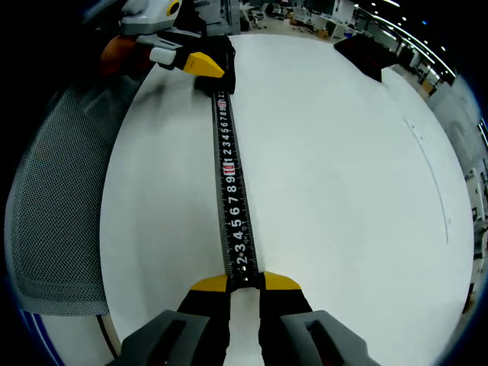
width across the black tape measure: 2.3 centimeters
